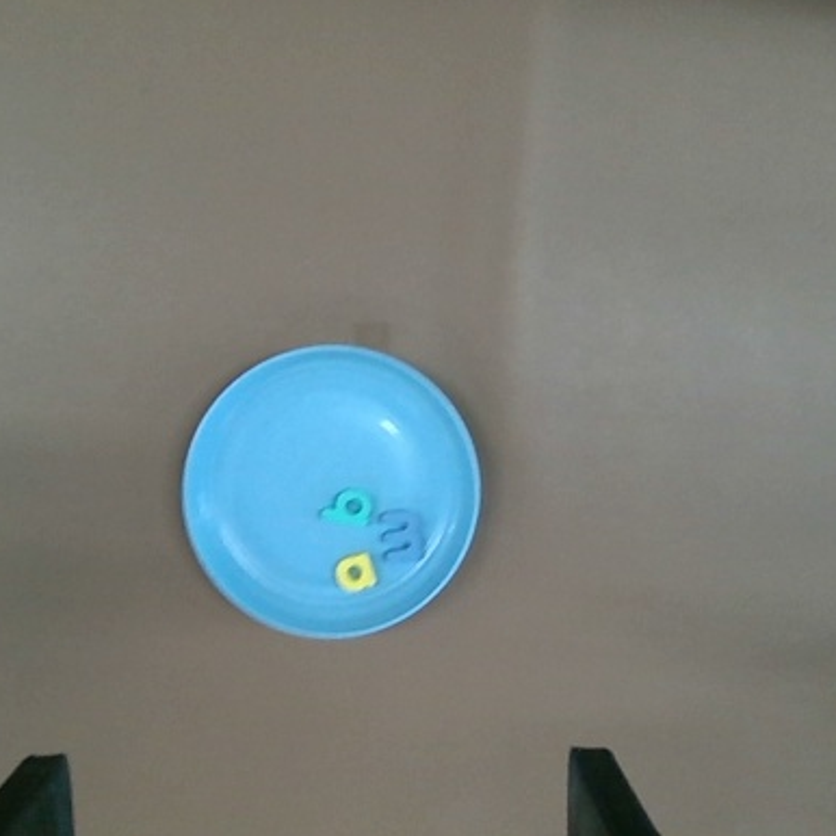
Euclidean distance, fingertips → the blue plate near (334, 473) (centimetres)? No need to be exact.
Around 42 cm to the blue plate near (334, 473).

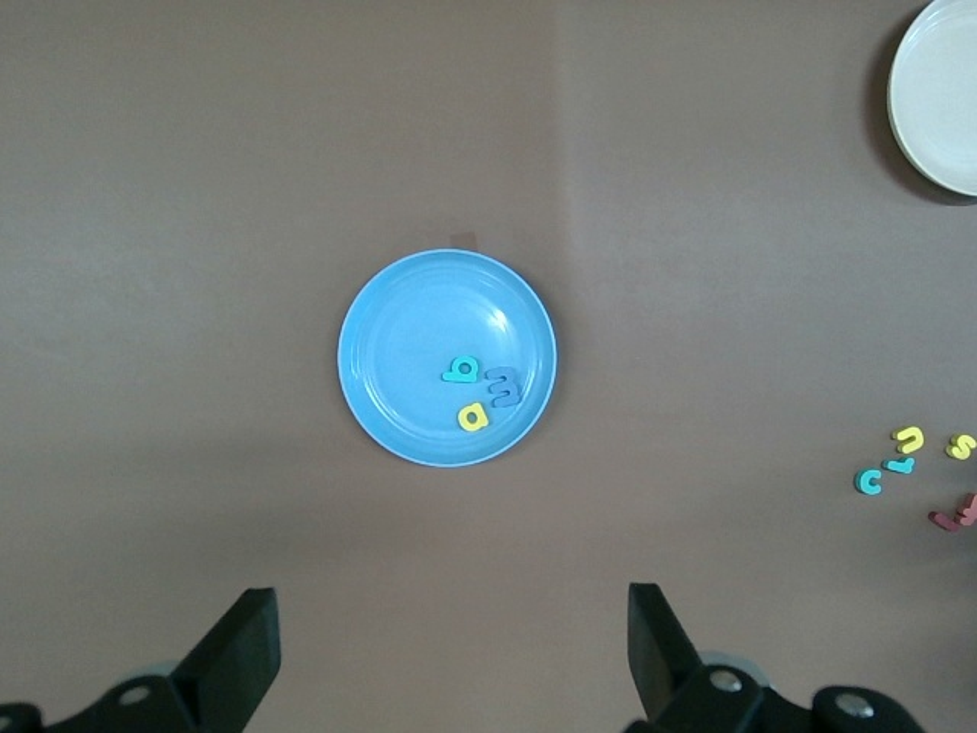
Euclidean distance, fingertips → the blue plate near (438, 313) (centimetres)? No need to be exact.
Around 41 cm to the blue plate near (438, 313).

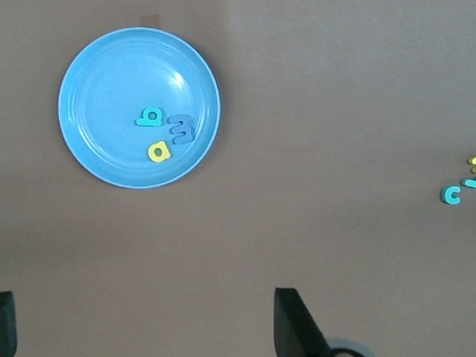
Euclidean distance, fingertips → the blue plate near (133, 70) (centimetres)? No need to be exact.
Around 41 cm to the blue plate near (133, 70).

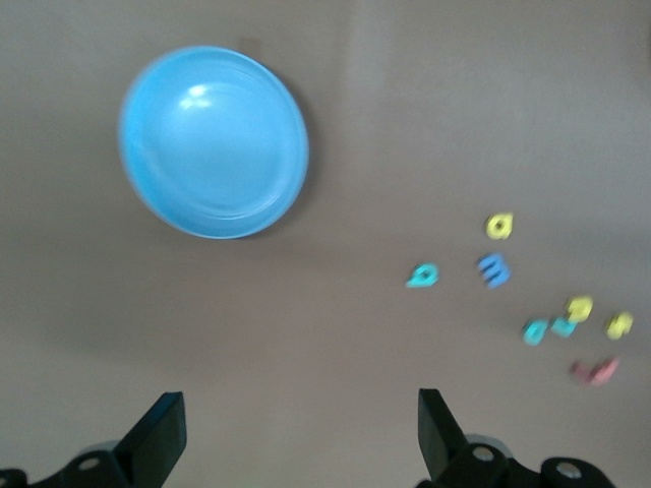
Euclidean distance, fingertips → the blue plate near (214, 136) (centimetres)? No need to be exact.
Around 34 cm to the blue plate near (214, 136).

